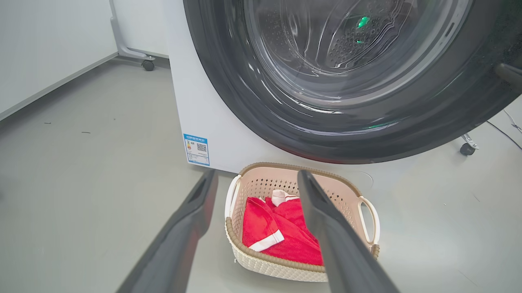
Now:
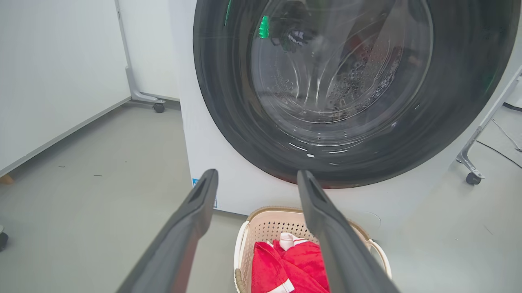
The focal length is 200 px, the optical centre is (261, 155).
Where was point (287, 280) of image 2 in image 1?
[277, 231]
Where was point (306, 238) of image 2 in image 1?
[298, 196]
